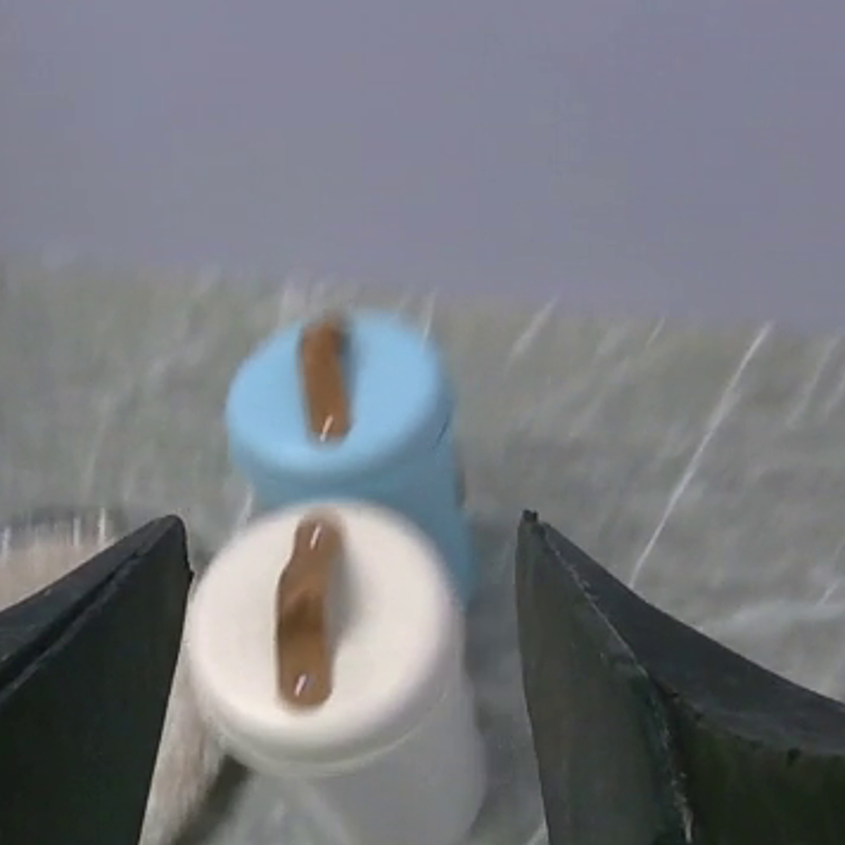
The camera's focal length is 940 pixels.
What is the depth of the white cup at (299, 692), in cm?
35.2
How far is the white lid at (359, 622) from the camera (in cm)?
35.8
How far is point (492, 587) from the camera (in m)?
0.541
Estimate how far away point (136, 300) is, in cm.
77.2
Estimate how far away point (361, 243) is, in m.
0.715
